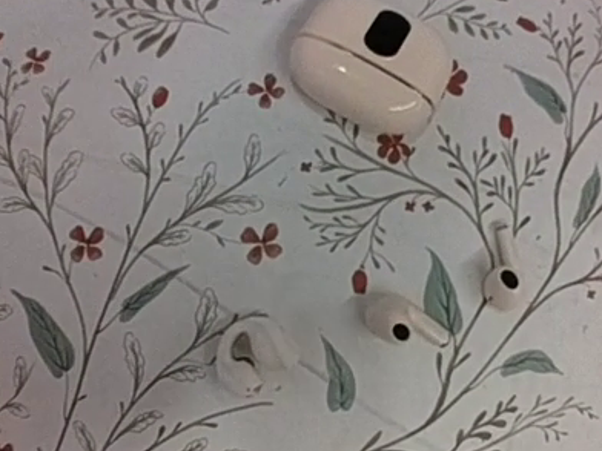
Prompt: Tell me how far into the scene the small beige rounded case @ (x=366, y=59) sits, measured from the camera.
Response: I'd estimate 16.1 cm.

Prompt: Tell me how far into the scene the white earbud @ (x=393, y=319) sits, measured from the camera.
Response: I'd estimate 16.4 cm.

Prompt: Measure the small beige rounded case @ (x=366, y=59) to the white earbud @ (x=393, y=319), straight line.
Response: ~8.4 cm

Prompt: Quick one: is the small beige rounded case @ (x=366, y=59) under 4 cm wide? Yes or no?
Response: No.

